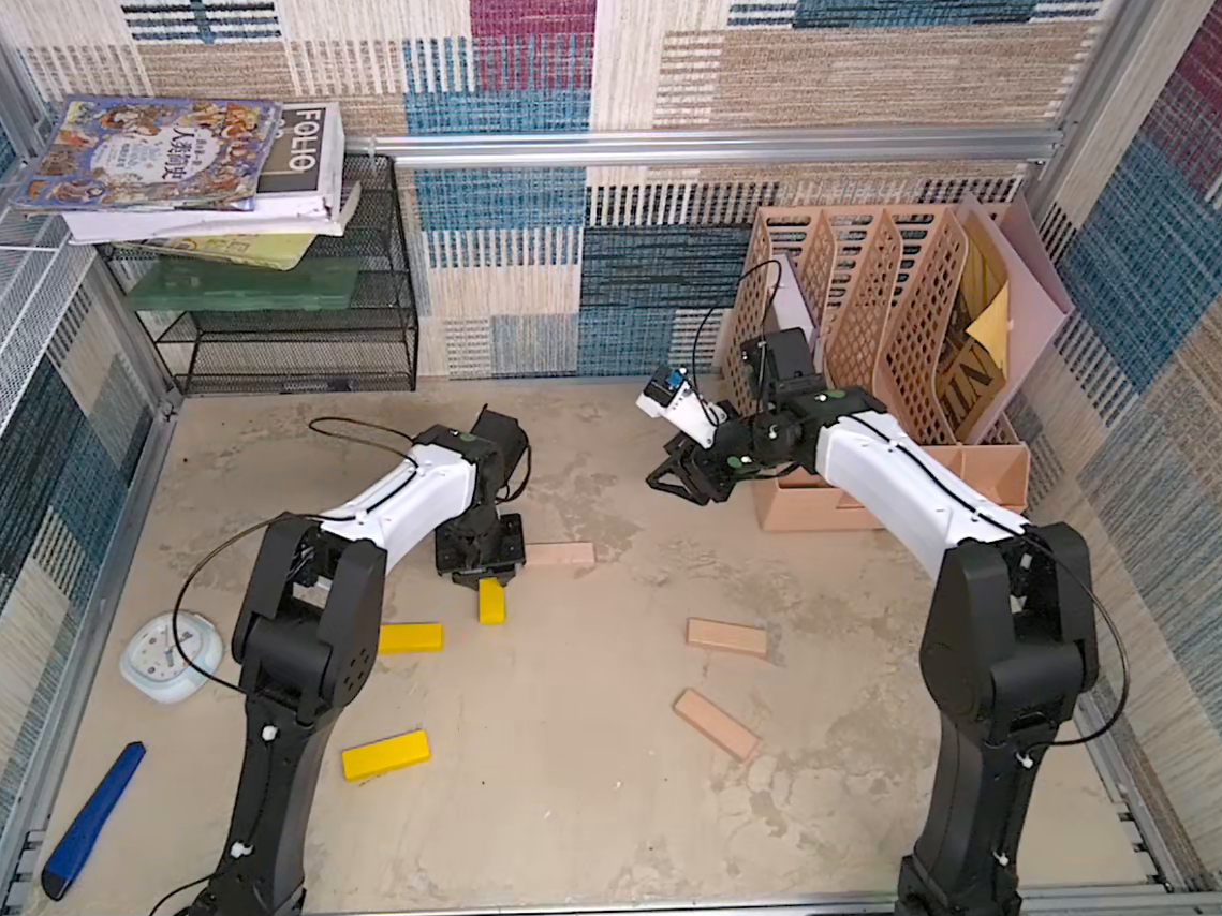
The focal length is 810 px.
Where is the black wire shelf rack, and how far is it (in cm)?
(219, 314), 116.2 cm
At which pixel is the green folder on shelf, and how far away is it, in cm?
(158, 283), 101.4 cm
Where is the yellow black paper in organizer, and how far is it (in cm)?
(972, 365), 100.8 cm
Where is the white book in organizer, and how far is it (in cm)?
(791, 300), 101.7 cm
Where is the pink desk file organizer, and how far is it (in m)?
(938, 318), 1.078 m
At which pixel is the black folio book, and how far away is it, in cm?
(303, 192), 81.0 cm
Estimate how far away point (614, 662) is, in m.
0.945
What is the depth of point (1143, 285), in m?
0.867
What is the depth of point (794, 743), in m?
0.884
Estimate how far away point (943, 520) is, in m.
0.570
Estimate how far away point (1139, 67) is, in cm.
86.6
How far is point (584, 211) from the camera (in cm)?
105.4
